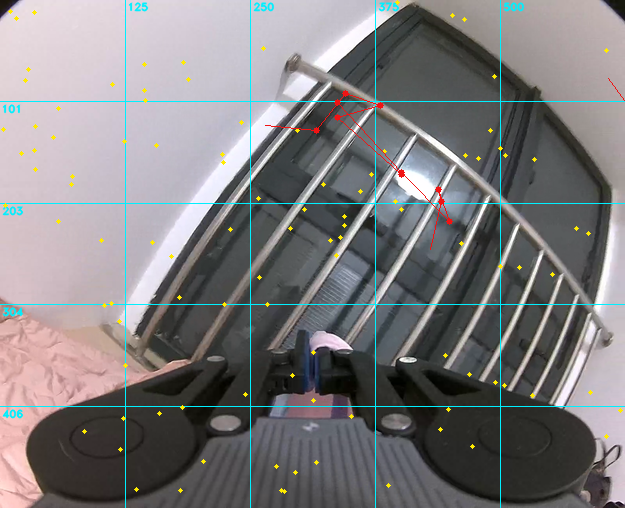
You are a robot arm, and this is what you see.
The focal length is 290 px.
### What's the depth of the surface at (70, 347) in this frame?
38.1 centimetres

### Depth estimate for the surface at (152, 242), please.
66.0 centimetres

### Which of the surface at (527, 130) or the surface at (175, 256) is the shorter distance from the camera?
the surface at (175, 256)

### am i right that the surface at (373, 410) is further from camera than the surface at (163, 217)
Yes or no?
no

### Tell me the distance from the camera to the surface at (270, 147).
67.8 centimetres

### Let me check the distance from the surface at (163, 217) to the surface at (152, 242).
7.4 centimetres

